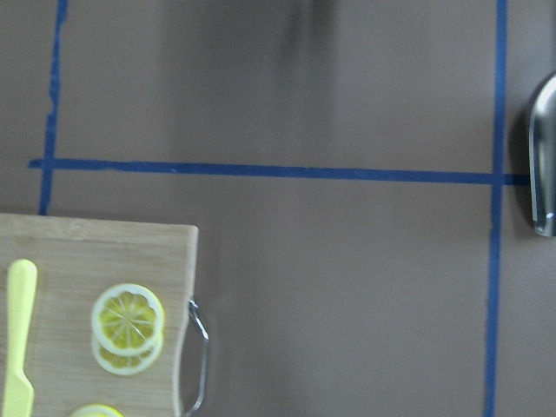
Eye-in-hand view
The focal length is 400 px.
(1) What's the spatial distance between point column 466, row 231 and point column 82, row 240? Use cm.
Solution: Around 33.6 cm.
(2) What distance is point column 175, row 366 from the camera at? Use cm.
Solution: Around 33.8 cm.
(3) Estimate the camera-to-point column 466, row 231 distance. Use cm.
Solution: Around 35.9 cm.
